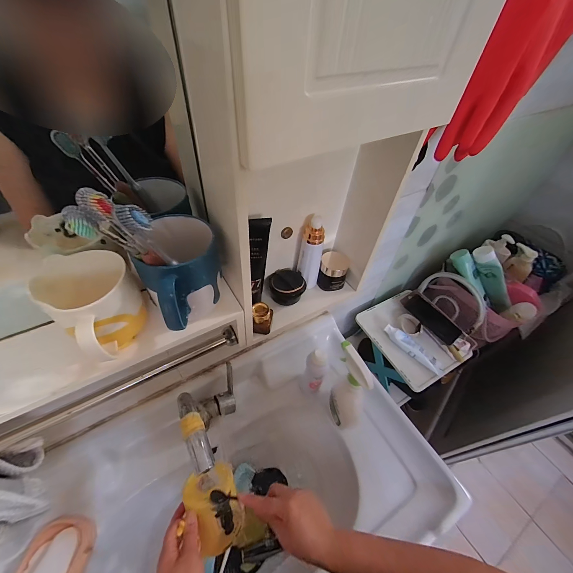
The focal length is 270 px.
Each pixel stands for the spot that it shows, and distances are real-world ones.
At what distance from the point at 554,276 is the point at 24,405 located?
1344 millimetres

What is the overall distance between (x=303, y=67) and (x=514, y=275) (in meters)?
0.93

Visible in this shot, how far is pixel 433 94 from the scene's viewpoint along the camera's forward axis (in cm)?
24.8

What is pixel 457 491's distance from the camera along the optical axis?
0.52 m

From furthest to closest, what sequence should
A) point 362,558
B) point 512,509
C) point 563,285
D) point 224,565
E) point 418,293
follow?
point 512,509, point 563,285, point 418,293, point 224,565, point 362,558

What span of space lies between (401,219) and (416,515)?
24.72 inches

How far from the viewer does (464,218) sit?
2.630ft

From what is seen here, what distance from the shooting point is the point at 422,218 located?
0.66m

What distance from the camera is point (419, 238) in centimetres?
74.3

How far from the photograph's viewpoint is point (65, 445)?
495 millimetres

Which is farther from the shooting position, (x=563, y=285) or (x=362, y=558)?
(x=563, y=285)

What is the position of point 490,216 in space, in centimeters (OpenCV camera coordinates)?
(81.8, -28.1, 106.5)

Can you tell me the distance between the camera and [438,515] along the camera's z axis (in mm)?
512

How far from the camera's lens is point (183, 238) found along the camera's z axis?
0.32 m

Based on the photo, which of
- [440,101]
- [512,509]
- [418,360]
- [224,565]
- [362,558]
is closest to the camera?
[440,101]

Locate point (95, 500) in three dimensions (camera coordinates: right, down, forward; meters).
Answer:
(-0.357, 0.401, 0.497)

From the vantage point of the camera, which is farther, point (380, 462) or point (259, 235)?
point (380, 462)

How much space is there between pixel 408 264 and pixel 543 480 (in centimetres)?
137.3

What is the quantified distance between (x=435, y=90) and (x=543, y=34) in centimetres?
17.6

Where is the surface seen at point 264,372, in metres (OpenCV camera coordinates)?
(-0.056, 0.221, 0.685)

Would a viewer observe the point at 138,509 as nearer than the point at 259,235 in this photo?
No

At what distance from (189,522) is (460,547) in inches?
52.05

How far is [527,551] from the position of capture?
1080 millimetres
